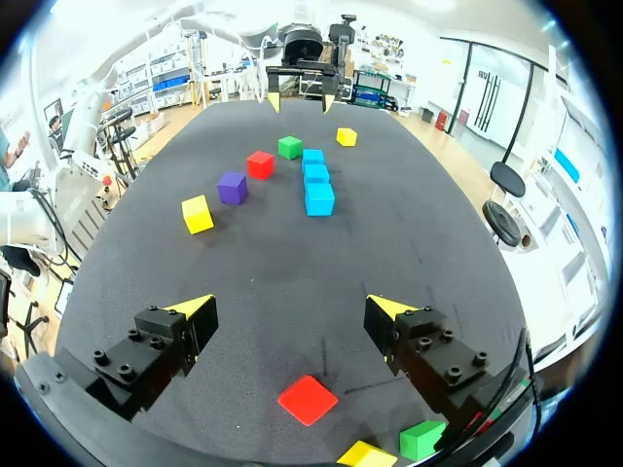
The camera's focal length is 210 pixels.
Measured across, the red cube at [260, 162] comes to 4 cm.
Between the green cube at [290, 146] and the yellow cube at [196, 209], the one lying at greater depth is the green cube.
